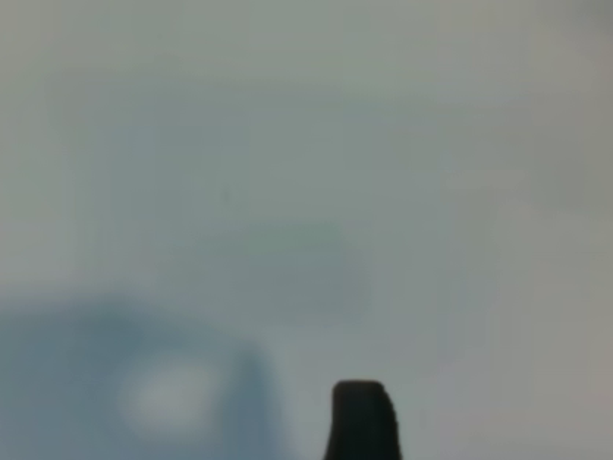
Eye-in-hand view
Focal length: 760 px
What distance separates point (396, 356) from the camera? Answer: 32.2 cm
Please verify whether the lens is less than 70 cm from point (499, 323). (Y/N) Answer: Y
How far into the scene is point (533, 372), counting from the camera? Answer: 32.4 cm
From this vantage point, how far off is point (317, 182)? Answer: 34.3 cm
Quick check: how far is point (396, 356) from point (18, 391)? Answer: 15.6 cm
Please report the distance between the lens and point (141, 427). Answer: 30.8 cm
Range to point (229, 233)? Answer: 33.4 cm
